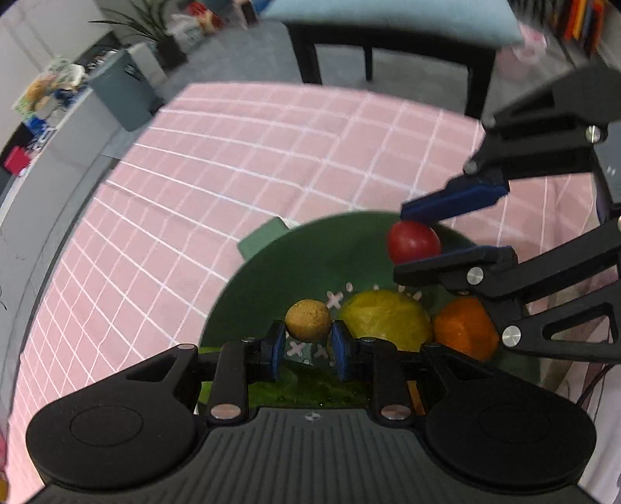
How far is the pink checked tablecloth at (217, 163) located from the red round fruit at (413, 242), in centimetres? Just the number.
26.3
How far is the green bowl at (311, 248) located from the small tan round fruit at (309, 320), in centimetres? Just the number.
4.8
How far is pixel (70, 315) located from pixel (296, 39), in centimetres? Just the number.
61.9
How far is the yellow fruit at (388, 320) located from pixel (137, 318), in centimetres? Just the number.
24.3
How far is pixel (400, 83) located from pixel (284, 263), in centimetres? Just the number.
104.4
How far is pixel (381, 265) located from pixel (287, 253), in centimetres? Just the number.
6.2
